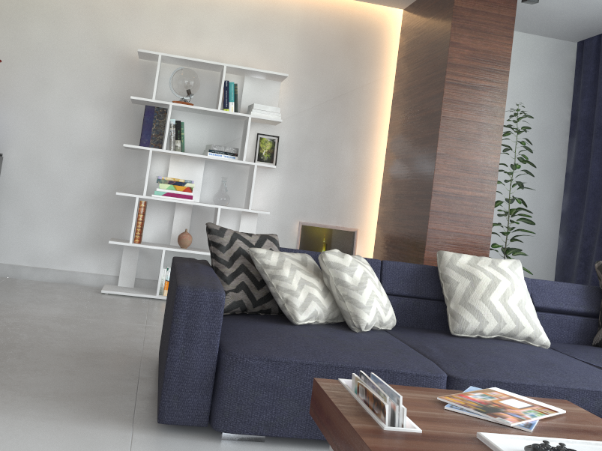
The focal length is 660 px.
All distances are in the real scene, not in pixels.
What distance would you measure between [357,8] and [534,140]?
189 centimetres

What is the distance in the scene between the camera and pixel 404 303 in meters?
3.34

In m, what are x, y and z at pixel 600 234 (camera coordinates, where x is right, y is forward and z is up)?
(2.31, 5.20, -0.07)

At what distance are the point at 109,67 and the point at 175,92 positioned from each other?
1.78ft

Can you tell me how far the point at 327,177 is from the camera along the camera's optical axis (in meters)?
5.45

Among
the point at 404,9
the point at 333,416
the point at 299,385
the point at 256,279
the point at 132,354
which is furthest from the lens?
the point at 404,9

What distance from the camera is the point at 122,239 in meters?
5.11

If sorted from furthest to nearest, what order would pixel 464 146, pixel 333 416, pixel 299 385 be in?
pixel 464 146 → pixel 299 385 → pixel 333 416

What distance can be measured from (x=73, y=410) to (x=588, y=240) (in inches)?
170

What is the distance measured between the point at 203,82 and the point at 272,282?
9.12ft

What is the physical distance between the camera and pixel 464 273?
3.26 meters

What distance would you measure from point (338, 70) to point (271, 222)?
4.51ft

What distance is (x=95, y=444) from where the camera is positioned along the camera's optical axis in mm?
2130

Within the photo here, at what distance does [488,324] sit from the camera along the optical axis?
123 inches

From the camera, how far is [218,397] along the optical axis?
7.56 ft

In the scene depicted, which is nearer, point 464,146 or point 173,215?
point 464,146

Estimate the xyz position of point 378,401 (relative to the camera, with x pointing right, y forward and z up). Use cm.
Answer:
(19, 166, -42)

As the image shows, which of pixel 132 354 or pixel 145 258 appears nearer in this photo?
pixel 132 354

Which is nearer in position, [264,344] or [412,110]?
[264,344]

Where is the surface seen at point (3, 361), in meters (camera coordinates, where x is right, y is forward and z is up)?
(-1.27, 2.86, -0.58)

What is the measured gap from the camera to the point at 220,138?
5.25 m

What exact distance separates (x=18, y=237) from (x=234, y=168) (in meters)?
1.72

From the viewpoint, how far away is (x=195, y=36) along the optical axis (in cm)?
516
